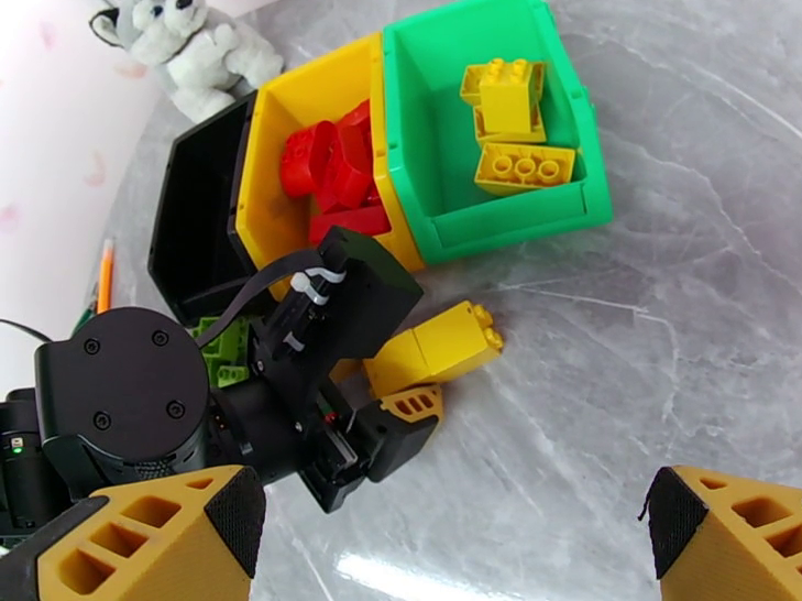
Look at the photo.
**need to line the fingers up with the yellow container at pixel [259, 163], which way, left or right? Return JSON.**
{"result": "left"}

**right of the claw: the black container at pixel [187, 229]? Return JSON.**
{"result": false}

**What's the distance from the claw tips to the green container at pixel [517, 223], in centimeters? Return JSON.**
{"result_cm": 20.3}

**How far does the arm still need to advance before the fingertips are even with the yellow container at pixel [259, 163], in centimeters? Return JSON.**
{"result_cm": 26.8}

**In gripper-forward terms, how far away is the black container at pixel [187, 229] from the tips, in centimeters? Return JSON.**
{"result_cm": 30.0}

